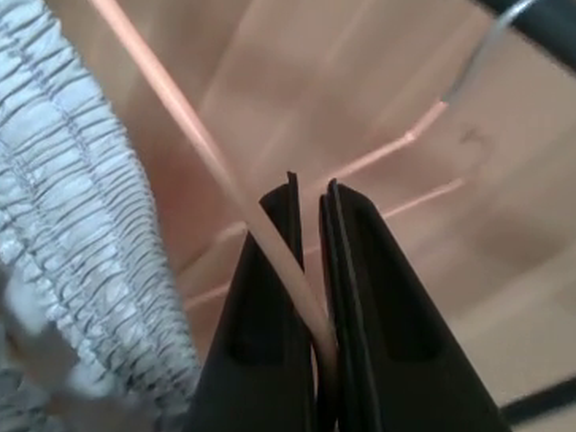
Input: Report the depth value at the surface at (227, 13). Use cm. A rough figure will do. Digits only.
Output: 53
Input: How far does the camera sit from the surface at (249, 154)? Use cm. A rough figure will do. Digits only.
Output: 69
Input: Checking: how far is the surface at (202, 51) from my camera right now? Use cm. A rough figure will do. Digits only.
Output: 57
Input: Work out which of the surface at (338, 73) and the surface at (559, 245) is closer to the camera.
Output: surface at (338, 73)
